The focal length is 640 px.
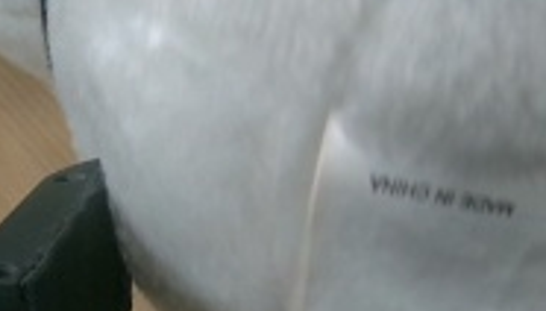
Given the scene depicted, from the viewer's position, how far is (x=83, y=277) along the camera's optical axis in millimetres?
79

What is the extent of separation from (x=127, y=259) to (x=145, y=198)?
0.047ft

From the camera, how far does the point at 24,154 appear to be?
0.953 feet

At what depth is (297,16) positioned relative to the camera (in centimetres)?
5.9

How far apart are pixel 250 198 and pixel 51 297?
0.02 meters

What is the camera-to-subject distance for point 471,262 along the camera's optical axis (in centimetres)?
6.1

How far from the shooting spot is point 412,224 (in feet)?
0.20

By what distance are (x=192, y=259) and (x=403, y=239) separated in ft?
0.10

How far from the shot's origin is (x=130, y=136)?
80 millimetres

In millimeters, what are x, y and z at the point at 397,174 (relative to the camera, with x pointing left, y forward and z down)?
(-11, 58, 2)

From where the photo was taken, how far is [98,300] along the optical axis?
83 millimetres

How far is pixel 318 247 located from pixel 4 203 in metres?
0.25

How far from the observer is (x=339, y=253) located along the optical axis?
0.204 feet

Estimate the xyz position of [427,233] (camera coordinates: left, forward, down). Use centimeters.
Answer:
(-1.5, 6.0, 0.7)

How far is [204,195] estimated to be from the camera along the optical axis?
0.258ft

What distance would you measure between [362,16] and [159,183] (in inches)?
1.42

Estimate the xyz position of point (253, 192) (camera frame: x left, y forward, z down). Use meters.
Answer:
(0.002, 0.072, 0.004)
